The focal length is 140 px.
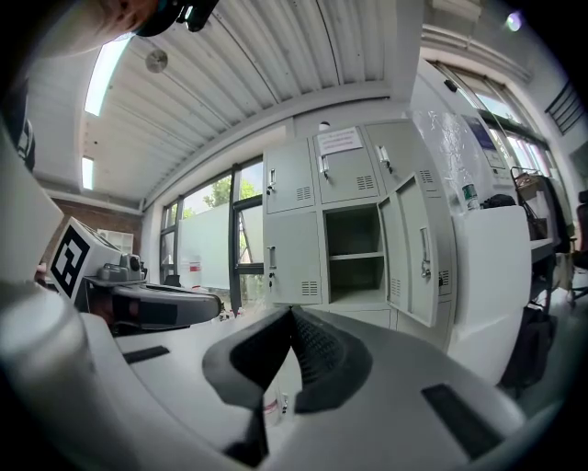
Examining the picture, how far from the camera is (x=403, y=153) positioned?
1.611ft

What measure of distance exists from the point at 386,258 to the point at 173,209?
3.939 metres

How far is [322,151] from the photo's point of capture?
642mm

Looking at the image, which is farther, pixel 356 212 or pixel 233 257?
pixel 233 257

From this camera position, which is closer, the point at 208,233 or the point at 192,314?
the point at 192,314

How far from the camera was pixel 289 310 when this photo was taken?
0.102 meters

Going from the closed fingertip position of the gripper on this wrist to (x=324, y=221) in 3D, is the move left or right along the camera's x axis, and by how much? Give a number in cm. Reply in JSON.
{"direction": "right", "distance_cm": 14.8}

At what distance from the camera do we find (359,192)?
55.9 cm

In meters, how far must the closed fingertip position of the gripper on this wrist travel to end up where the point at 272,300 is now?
0.574

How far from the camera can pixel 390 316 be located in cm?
45.7

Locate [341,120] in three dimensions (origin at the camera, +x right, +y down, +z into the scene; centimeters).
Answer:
(47.2, -114.9, 108.5)

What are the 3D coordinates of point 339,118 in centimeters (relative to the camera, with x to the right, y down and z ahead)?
(46.2, -119.6, 109.4)

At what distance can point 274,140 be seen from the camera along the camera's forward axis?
1484mm

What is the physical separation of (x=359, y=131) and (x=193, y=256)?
1.789 meters

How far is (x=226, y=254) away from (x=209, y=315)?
1860 millimetres

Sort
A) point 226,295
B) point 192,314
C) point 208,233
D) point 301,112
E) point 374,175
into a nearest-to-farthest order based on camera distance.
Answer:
point 192,314, point 374,175, point 301,112, point 226,295, point 208,233

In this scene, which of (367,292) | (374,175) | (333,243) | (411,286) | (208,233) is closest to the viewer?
(411,286)

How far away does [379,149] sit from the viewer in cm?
53.5

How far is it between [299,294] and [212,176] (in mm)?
2386

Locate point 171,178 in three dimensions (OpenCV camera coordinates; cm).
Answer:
(-232.0, -112.7, 202.3)

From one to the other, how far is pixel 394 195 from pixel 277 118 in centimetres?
158.2

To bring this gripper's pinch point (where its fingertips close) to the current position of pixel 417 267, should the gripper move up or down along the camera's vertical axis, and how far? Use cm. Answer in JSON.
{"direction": "down", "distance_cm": 3.3}

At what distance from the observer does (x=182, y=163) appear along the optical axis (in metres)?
1.908

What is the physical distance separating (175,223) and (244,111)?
8.152ft

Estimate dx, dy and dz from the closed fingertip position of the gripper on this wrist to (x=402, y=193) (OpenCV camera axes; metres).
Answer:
(0.363, -0.197, 0.265)

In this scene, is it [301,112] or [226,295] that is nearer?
[301,112]

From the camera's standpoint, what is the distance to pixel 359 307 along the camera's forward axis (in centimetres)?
50.8
